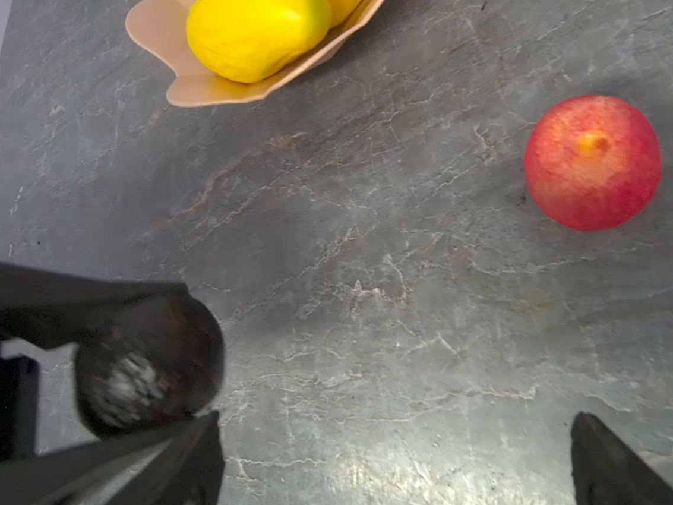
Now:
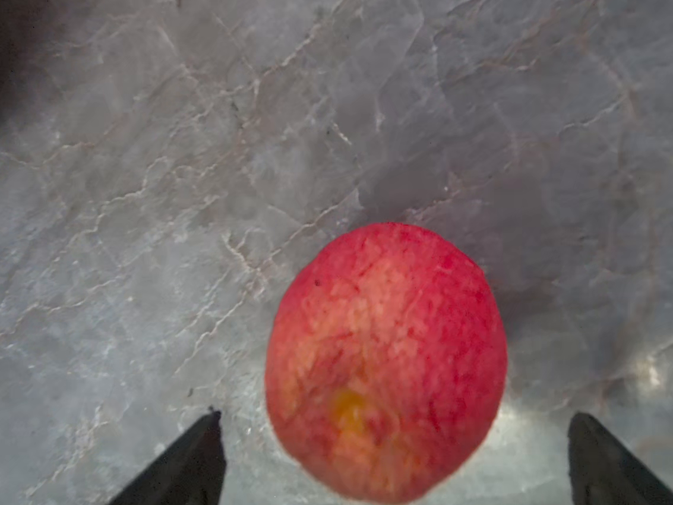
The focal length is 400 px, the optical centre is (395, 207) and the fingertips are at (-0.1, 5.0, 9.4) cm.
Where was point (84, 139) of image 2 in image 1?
[400, 71]
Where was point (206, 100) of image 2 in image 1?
[485, 54]
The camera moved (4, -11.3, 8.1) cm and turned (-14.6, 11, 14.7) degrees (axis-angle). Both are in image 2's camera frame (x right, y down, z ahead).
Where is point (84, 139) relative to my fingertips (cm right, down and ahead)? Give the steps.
In image 1: (400, 71)
Lens distortion: small, but non-square pixels can throw off triangulation
Depth by eye ≈ 14.4 cm
Right of the camera = (x - centre x) · depth / focal length = (84 - 395) · 14.4 / 400 = -11.2 cm
Down from the camera = (y - centre y) · depth / focal length = (139 - 207) · 14.4 / 400 = -2.4 cm
From the fingertips = (right, down, depth) - fingertips = (-11.2, -2.4, 14.4) - (-0.1, 5.0, 9.4) = (-11.1, -7.4, 5.0) cm
Would closing now pinch that exact spot? no
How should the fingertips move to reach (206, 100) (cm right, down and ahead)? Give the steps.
In image 1: (485, 54)
Lens distortion: small, but non-square pixels can throw off triangulation
Depth by eye ≈ 12.8 cm
Right of the camera ≈ -6.1 cm
Down from the camera ≈ -3.2 cm
From the fingertips = (right, down, depth) - fingertips = (-6.1, -3.2, 12.8) - (-0.1, 5.0, 9.4) = (-6.0, -8.2, 3.4) cm
Would closing now pinch that exact spot? no
